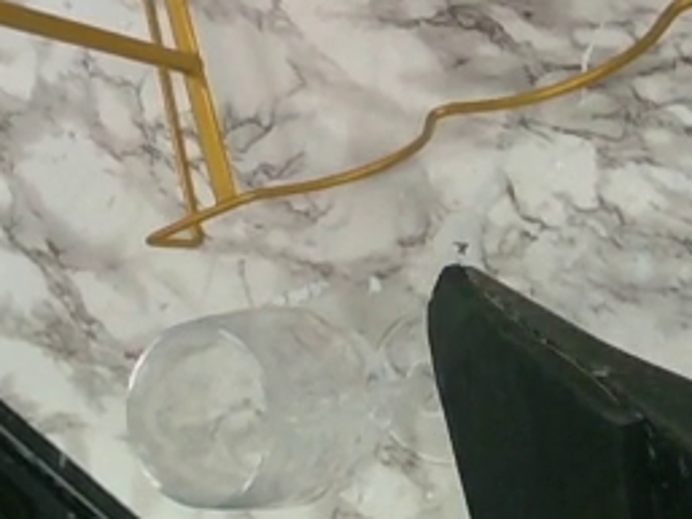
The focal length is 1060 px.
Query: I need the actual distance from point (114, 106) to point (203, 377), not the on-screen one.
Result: 307 millimeters
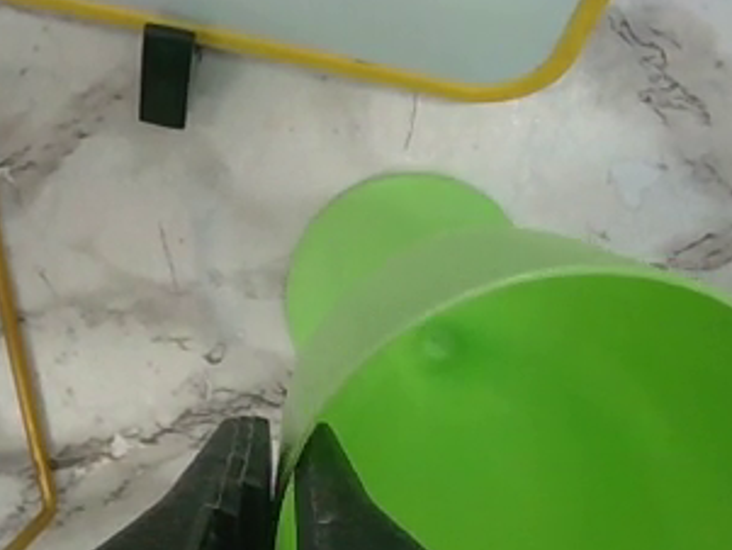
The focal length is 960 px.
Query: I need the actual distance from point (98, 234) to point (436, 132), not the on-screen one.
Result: 106 millimeters
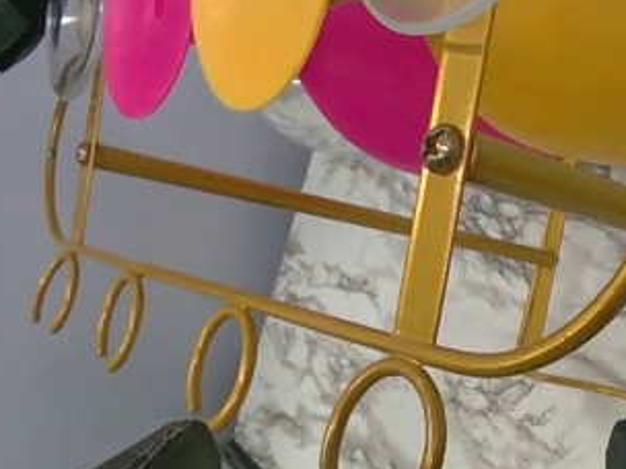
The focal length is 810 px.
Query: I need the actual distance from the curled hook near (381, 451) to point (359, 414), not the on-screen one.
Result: 48 millimeters
